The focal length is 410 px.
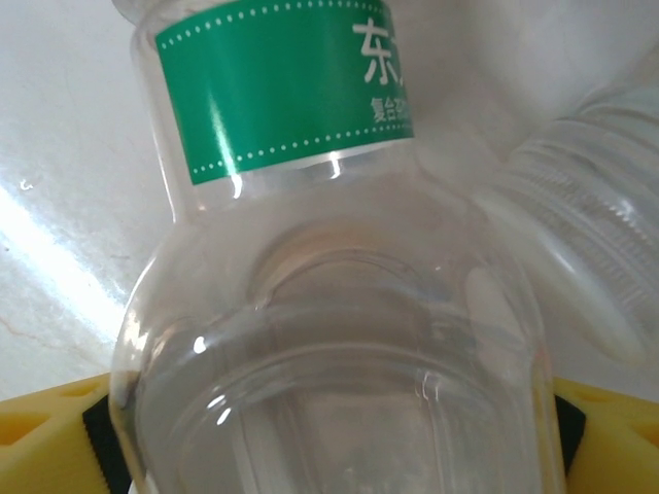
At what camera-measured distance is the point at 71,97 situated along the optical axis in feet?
0.305

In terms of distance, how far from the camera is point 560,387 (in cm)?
8.2

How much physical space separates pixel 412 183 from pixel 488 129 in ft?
0.070

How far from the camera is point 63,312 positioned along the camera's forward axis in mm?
102

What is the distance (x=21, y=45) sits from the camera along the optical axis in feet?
0.299

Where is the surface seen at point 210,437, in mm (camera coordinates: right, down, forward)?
(-22, 36, 76)

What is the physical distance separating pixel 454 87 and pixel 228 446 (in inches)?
3.51

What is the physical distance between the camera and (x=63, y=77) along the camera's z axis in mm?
92

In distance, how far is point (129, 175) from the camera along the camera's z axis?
0.315 ft

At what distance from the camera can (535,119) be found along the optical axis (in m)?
0.093

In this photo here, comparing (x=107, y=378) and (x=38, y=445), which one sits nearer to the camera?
(x=38, y=445)

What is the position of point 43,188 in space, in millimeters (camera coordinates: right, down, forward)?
(-69, -14, 97)

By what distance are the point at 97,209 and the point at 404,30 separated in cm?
8.3

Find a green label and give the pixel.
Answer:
(283, 87)

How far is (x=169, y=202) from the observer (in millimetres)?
97

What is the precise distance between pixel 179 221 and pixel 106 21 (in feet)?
0.155
